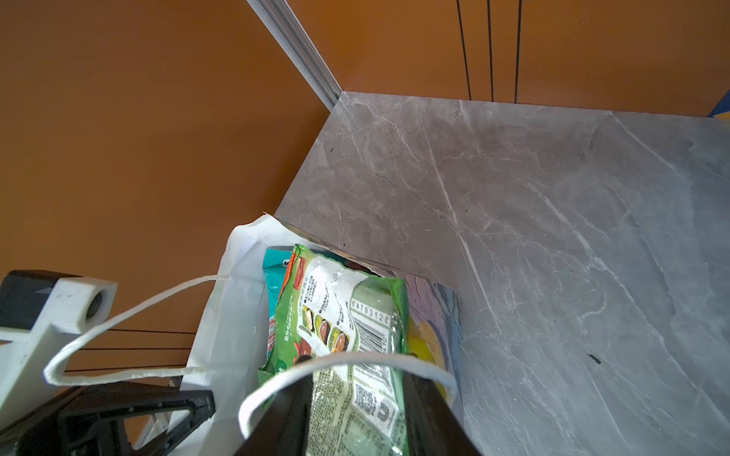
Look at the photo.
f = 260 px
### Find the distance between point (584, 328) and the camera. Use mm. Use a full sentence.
The camera depth at point (584, 328) is 285 mm.

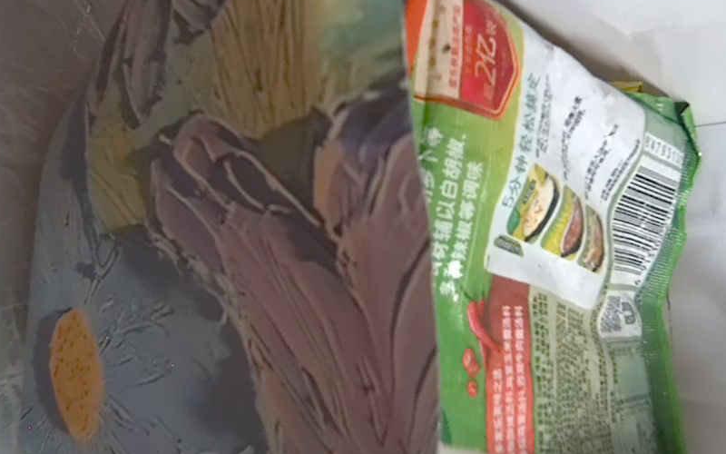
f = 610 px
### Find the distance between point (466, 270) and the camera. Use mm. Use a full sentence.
The camera depth at point (466, 270) is 138 mm.

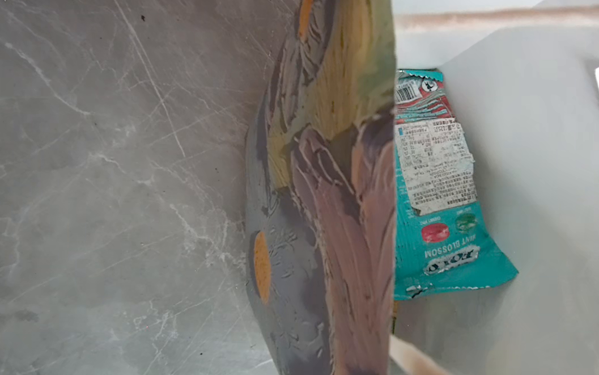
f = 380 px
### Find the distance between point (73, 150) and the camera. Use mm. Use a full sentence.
The camera depth at point (73, 150) is 307 mm.

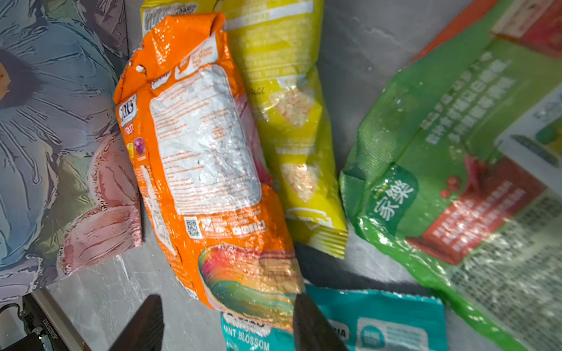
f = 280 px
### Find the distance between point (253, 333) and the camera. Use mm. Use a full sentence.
The camera depth at point (253, 333) is 177 mm.

